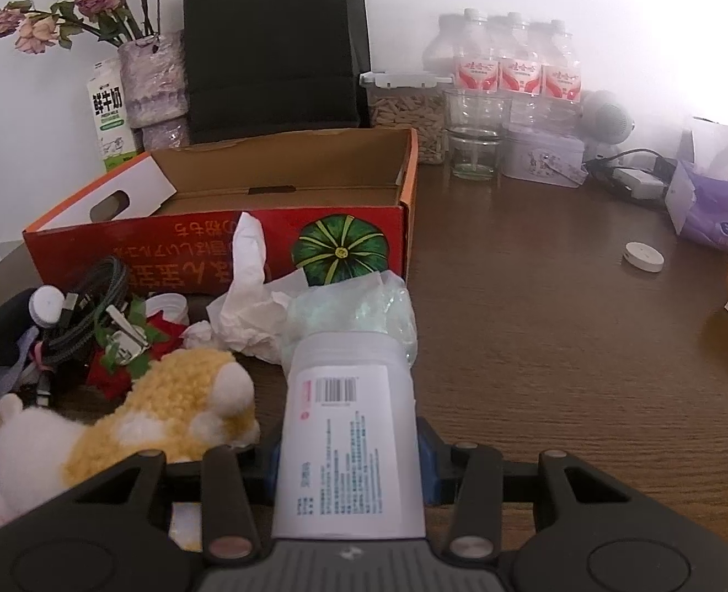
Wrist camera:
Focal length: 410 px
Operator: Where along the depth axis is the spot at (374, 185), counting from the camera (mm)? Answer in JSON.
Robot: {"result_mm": 443}
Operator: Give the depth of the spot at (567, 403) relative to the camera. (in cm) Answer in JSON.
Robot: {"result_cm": 19.4}
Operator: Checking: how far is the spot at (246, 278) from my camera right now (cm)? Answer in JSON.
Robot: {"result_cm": 21.7}
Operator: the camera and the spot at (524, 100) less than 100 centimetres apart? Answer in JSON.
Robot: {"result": true}
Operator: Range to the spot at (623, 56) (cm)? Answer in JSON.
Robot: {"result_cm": 45.5}
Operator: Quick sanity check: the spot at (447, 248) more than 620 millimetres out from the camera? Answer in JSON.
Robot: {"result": false}
